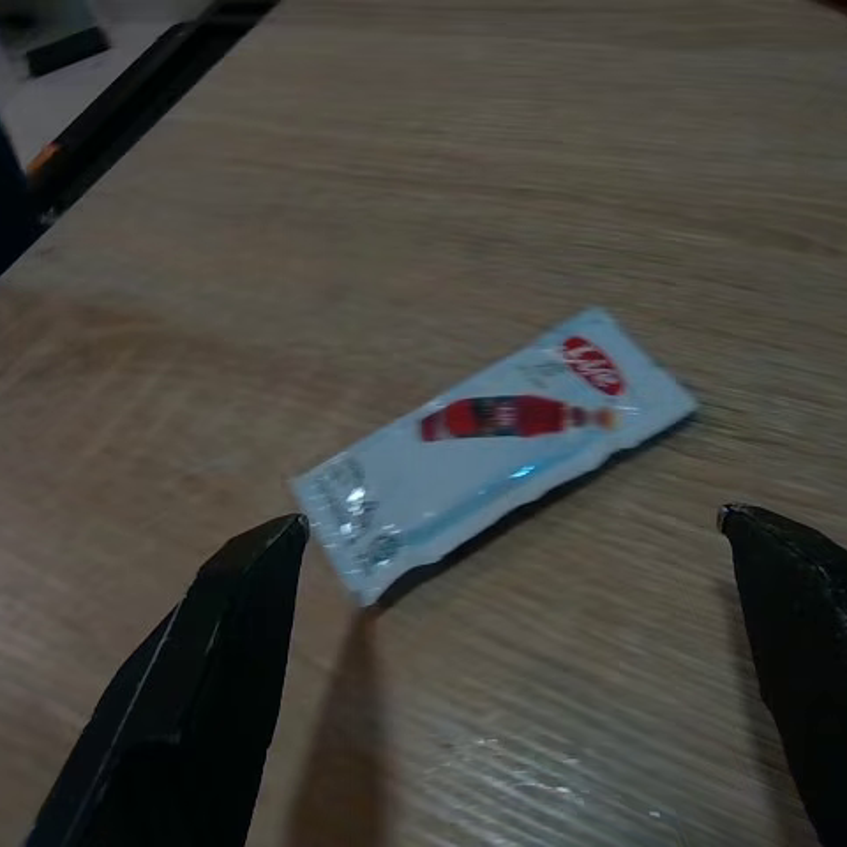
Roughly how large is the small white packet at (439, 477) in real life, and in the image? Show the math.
Actual span: about 7.9 cm
Endpoints: (324, 546), (645, 356)
Span in pixels = sqrt((645 - 324)^2 + (546 - 356)^2) = 373 px
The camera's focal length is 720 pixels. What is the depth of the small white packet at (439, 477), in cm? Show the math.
Distance = focal length * actual span / span in pixels = 720 * 7.9 / 373 = 15.2 cm
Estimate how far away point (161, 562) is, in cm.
14.8
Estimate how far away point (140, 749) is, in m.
0.06
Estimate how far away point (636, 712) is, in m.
0.12
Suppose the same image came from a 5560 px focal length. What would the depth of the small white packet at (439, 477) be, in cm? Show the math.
Distance = focal length * actual span / span in pixels = 5560 * 7.9 / 373 = 117.8 cm
